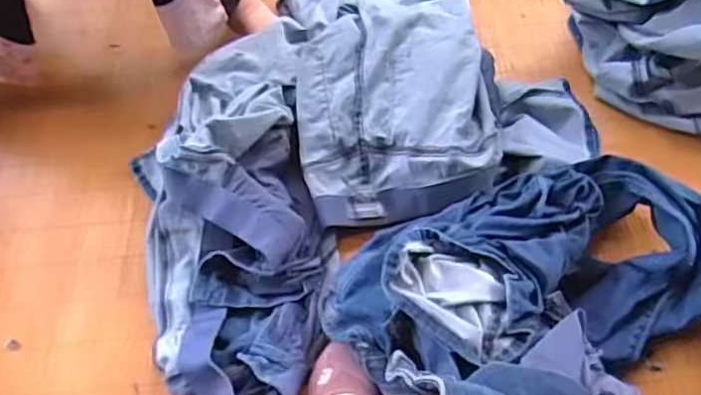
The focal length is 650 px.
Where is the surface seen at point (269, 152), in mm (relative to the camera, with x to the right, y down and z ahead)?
(-114, -65, 925)

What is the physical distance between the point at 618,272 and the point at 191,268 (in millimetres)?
561

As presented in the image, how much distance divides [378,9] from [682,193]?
1.780ft

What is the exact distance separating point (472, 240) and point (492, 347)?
127 millimetres

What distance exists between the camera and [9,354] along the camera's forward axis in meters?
0.873

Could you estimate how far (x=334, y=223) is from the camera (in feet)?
2.924

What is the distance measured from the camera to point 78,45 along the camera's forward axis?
1.244 meters

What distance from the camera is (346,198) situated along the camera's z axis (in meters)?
0.909

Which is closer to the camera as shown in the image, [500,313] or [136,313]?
[500,313]

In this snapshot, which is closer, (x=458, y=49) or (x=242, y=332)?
(x=242, y=332)

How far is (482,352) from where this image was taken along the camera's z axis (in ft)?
2.402

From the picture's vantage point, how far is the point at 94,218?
3.196ft

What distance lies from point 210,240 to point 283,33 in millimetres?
397

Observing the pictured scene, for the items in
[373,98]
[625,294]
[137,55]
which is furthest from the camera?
[137,55]

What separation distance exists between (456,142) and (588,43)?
1.202 ft

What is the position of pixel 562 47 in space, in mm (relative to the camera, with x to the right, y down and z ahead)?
(380, -270, 1127)

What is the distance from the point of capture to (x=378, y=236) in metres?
0.798

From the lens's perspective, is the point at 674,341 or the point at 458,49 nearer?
the point at 674,341

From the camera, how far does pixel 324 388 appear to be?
0.765 meters

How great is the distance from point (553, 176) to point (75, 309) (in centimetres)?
66.5

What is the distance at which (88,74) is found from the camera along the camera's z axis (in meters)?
1.174

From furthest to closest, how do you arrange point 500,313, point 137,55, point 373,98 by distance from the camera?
point 137,55, point 373,98, point 500,313

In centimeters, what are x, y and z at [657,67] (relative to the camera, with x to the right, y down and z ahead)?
(48.3, -20.3, 98.1)
